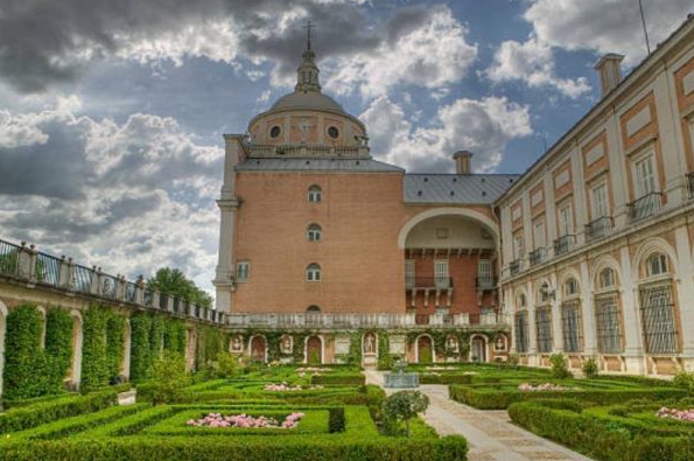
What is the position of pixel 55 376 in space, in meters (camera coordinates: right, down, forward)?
(-7.96, 3.98, 14.91)

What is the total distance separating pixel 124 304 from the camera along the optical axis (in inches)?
766

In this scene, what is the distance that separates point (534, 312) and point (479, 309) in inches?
408

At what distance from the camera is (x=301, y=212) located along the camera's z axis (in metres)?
38.5

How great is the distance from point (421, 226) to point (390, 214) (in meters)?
3.50

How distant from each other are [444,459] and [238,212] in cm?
3382

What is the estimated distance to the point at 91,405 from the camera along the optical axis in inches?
423

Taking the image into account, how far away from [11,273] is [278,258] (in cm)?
2492

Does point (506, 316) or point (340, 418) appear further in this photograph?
point (506, 316)

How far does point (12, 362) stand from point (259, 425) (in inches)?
330

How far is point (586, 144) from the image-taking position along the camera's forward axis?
24007 millimetres

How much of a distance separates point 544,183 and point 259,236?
19.3 m

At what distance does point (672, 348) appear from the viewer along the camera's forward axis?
56.2ft

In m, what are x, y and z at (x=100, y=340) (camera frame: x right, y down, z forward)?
(-7.96, 3.54, 17.62)

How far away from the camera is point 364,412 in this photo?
9.08 meters

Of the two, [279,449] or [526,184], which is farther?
[526,184]

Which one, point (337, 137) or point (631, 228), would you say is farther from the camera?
point (337, 137)

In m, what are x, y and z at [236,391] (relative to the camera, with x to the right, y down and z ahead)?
(-2.98, 4.34, 14.65)

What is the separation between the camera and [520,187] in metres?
32.9

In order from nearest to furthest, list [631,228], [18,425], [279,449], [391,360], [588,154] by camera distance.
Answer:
[279,449]
[18,425]
[631,228]
[588,154]
[391,360]

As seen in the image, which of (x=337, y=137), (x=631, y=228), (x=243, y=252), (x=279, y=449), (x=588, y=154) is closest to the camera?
(x=279, y=449)

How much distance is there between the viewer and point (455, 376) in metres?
22.8

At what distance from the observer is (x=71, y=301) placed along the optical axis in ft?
53.6
